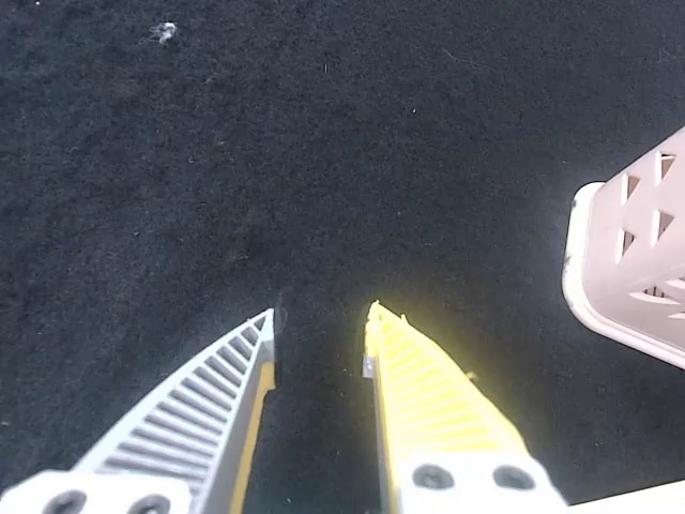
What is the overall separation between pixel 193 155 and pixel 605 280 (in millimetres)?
152

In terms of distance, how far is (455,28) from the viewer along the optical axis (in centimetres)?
23.2

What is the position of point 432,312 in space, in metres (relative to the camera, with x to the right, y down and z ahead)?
(0.037, 0.022, 0.176)

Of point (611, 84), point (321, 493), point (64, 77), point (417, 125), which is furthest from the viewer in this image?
point (611, 84)

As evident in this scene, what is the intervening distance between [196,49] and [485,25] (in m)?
0.14

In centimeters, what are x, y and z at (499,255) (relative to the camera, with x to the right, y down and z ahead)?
(6.6, 0.2, 19.1)

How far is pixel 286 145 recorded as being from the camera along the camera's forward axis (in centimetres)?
18.8

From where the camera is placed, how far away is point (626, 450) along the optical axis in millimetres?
172

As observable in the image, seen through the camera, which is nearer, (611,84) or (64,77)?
(64,77)

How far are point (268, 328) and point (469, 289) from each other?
88 millimetres

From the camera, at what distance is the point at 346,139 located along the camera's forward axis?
7.68 inches

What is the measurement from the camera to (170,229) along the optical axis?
16.5 centimetres

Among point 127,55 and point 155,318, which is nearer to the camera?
point 155,318

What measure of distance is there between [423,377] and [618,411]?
113mm

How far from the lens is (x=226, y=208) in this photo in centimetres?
17.3

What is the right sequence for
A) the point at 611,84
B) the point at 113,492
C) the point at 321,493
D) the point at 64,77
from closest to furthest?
the point at 113,492 < the point at 321,493 < the point at 64,77 < the point at 611,84

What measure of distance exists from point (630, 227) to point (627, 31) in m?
0.16

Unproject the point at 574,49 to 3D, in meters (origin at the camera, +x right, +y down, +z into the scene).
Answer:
(0.122, -0.101, 0.245)

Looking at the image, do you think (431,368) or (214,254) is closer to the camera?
(431,368)

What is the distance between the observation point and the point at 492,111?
0.715 ft

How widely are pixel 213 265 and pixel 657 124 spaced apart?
223mm

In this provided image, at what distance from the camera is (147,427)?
8.8 centimetres

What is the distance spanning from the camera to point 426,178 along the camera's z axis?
197 millimetres
